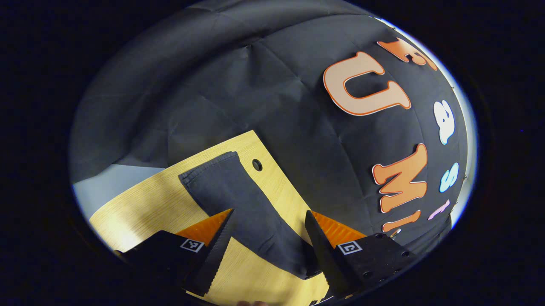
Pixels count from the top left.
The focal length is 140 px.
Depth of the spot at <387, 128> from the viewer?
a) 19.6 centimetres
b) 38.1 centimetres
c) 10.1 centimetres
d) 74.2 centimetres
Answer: b)
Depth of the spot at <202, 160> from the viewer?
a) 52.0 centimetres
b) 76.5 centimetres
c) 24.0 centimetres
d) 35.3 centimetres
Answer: d)
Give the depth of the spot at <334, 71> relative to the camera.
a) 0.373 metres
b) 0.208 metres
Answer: a)
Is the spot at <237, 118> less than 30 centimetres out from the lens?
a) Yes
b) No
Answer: b)
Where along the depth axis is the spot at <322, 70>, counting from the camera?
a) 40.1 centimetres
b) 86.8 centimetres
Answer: a)
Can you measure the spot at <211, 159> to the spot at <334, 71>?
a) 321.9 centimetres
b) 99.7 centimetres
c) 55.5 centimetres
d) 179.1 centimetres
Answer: c)
